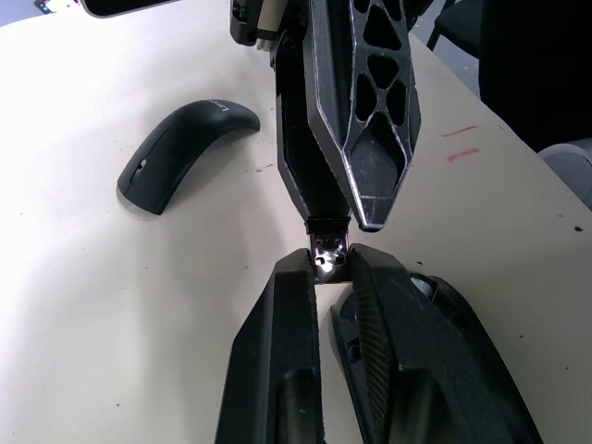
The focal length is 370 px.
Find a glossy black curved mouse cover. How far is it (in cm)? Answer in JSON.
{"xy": [163, 159], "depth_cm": 24.2}
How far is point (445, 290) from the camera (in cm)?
15.3
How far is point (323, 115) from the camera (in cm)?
7.8
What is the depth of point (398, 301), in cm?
7.1
